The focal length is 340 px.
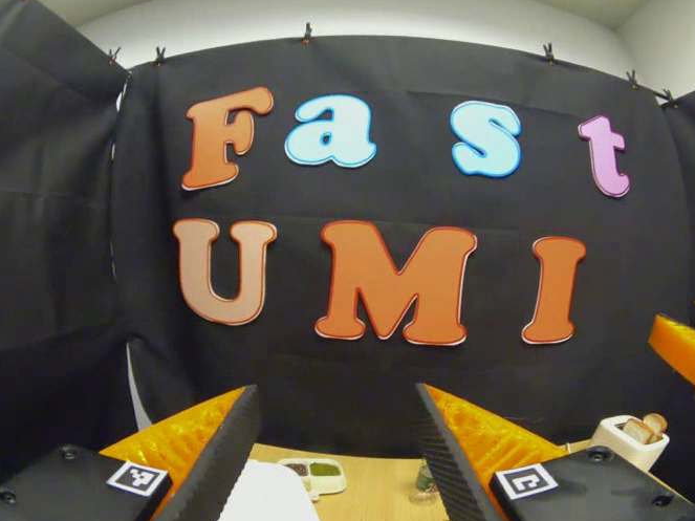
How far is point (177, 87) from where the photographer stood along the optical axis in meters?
0.871

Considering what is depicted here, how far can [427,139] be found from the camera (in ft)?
2.406

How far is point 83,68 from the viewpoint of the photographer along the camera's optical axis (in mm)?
632

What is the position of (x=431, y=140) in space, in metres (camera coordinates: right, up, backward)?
(0.201, 0.320, -0.731)

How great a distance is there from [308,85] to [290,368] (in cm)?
87.3

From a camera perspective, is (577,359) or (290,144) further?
(290,144)

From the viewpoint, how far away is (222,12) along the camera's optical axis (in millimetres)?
869

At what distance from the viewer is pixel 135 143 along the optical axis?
89.5 centimetres

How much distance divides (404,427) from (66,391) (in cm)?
92.2

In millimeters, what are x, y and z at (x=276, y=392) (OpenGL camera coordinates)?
(-186, -400, -814)

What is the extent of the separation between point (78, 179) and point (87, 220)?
0.145 meters

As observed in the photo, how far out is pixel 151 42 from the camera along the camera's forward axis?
0.880 m

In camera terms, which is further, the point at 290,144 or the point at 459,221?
the point at 290,144

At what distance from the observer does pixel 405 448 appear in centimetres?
75.2

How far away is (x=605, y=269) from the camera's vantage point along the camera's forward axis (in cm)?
63.1

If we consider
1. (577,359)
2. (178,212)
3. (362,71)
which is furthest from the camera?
(178,212)

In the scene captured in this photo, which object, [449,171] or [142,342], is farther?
[142,342]

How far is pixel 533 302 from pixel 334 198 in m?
0.542

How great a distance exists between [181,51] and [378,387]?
1395 mm

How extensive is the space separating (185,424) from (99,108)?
1.220 meters

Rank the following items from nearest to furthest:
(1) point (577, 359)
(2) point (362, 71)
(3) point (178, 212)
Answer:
1. (1) point (577, 359)
2. (2) point (362, 71)
3. (3) point (178, 212)

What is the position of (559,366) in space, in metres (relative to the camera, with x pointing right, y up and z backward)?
(0.507, -0.287, -0.648)

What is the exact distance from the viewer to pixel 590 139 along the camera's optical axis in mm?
655
